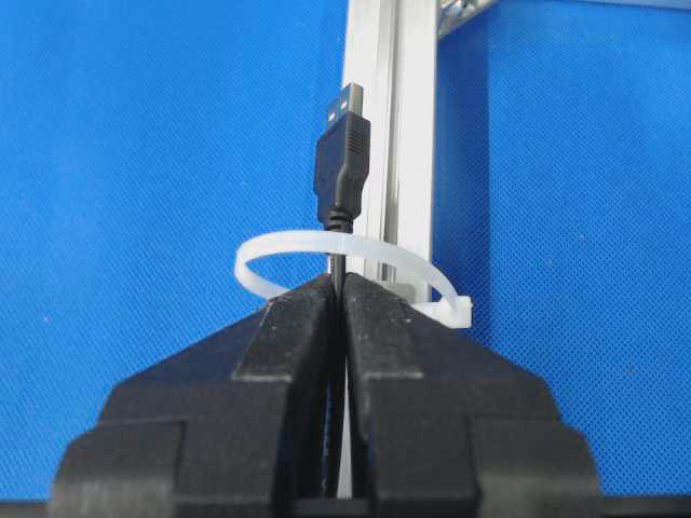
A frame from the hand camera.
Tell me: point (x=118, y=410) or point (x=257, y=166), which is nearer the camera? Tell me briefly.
Looking at point (x=118, y=410) and point (x=257, y=166), what sits nearer the lens is point (x=118, y=410).

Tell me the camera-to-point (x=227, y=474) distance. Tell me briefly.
Seen from the camera, point (x=227, y=474) lies at a depth of 79 millimeters.

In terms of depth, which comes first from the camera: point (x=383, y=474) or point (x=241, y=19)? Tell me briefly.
Of the two, point (x=383, y=474) and point (x=241, y=19), the one nearest the camera is point (x=383, y=474).

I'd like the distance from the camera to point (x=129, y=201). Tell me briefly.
The distance from the camera to point (x=129, y=201) is 232 millimeters.

